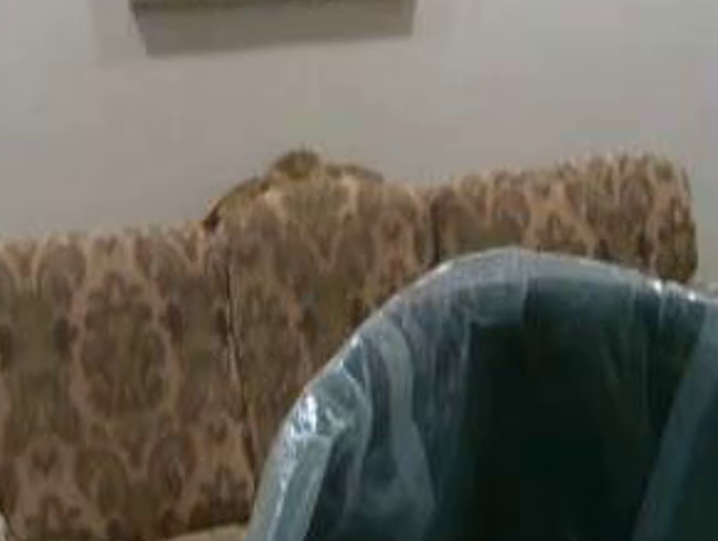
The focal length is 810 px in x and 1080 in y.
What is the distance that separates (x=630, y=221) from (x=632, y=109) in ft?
1.775

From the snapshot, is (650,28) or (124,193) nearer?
(124,193)

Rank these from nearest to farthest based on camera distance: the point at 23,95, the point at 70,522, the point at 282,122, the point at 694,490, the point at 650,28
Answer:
the point at 694,490 < the point at 70,522 < the point at 23,95 < the point at 282,122 < the point at 650,28

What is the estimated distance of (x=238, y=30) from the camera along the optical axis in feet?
6.891

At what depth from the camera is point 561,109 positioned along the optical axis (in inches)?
99.68

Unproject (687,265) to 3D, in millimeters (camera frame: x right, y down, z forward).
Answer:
(775, -3, 2117)

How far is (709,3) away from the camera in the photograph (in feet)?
9.080

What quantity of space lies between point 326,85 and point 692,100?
4.020ft

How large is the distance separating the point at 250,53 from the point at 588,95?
1.057 m

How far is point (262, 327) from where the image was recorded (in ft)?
5.864

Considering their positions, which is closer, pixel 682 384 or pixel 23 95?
pixel 682 384

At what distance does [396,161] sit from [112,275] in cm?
90.3

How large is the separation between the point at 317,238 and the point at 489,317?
154.2 cm

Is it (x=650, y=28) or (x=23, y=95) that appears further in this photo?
(x=650, y=28)

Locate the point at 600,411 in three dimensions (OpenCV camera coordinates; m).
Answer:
(0.093, 0.042, 0.337)

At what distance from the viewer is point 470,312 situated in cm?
34.0

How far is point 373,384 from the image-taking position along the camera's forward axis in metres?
0.313

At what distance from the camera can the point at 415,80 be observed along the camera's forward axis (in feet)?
7.627

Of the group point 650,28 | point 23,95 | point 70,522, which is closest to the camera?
point 70,522

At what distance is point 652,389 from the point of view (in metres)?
0.334

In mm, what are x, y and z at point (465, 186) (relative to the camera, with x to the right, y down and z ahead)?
(247, -152, 2070)

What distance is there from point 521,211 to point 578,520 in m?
1.783

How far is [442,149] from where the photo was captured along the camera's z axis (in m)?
2.359
